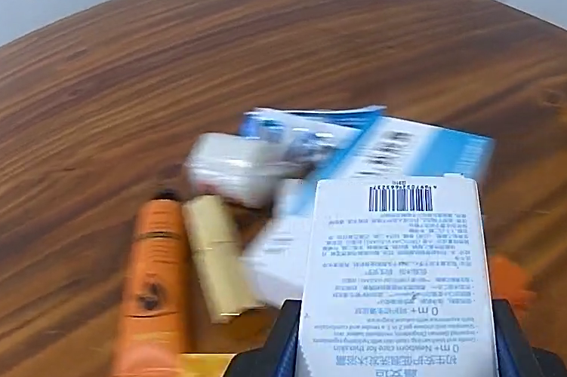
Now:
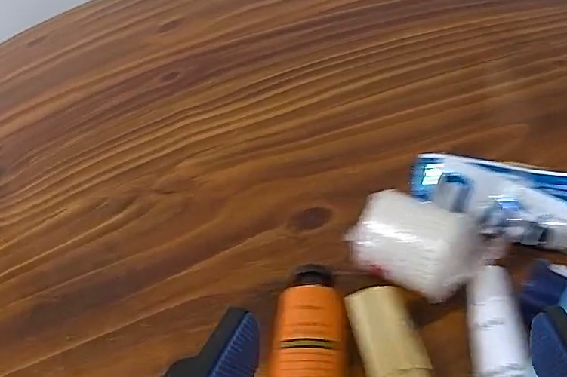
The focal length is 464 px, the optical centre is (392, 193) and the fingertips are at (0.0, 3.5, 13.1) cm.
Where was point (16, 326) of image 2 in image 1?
out of view
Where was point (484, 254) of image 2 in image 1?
[286, 170]
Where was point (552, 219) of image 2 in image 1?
[336, 140]
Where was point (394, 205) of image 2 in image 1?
[217, 141]
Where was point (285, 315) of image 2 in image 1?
[140, 220]
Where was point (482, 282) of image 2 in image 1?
[282, 187]
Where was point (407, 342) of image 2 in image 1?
[218, 226]
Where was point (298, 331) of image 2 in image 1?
[147, 228]
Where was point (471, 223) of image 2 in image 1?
[270, 145]
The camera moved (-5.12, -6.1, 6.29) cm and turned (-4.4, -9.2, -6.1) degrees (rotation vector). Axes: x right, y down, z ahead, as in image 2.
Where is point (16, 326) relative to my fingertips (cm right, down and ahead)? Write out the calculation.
In image 1: out of view, so can't triangulate
Depth by eye ~ 17.6 cm
Right of the camera ~ -19.7 cm
Down from the camera ~ 7.0 cm
From the fingertips = (right, down, depth) - fingertips = (-19.7, 7.0, 17.6) - (0.0, 3.5, 13.1) = (-19.7, 3.5, 4.5) cm
Between the fingers? no
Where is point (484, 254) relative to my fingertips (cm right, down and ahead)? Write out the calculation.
In image 1: (286, 170)
Lens distortion: small
Corrected for the turn = (286, 170) rotated by (4.4, 9.2, 6.1) degrees = (367, 128)
Parallax in y = 128 - 254 = -126 px
Pixels from centre = 128 - 193 = -65 px
Depth = (focal length * move down - pixels from centre * move ahead) / parallax = (464 * (-6.1) - (-65) * 6.29) / (-126) = (-2830.4 - (-408.85)) / (-126) = -2421.55 / (-126) = 19.2 cm
Right of the camera = (x - centre x) * depth / focal length = (484 - 392) * 19.2 / 464 = 3.8 cm
Down from the camera = (y - centre y) * depth / focal length = (254 - 193) * 19.2 / 464 = 2.5 cm
From the fingertips = (right, down, depth) - fingertips = (3.8, 2.5, 19.2) - (0.0, 3.5, 13.1) = (3.8, -1.0, 6.1) cm
Between the fingers? no
